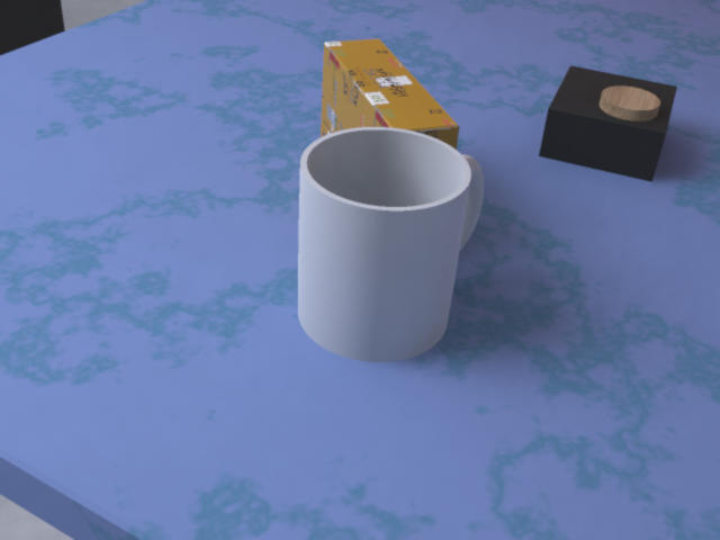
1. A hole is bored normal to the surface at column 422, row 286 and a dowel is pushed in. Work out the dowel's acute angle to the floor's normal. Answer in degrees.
90
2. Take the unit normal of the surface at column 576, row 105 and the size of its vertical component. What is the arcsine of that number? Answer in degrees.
90
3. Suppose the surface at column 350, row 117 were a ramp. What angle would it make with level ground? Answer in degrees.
90
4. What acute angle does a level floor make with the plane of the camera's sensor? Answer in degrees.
55
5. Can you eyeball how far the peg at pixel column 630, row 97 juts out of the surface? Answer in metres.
0.007
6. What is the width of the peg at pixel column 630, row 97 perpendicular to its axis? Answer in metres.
0.036
